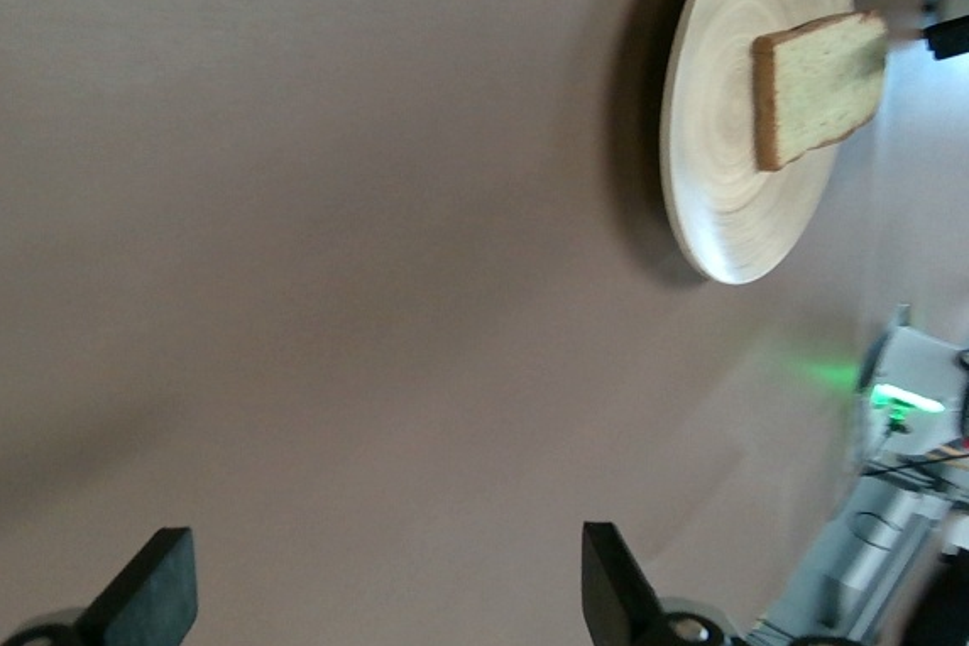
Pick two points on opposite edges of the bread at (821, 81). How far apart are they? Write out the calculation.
True size ≈ 10.8 cm
Endpoints: (819, 19), (823, 144)
Apparent size = sqrt((823 - 819)^2 + (144 - 19)^2) = 125 px
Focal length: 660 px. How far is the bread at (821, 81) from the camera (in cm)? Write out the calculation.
Distance from the camera = focal length * true size / apparent size = 660 * 10.8 / 125 = 57.0 cm
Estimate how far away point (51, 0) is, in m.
0.243
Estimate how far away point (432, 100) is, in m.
0.364
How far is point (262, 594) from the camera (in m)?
0.361
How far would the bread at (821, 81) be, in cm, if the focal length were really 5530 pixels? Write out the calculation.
Distance from the camera = focal length * true size / apparent size = 5530 * 10.8 / 125 = 477.8 cm
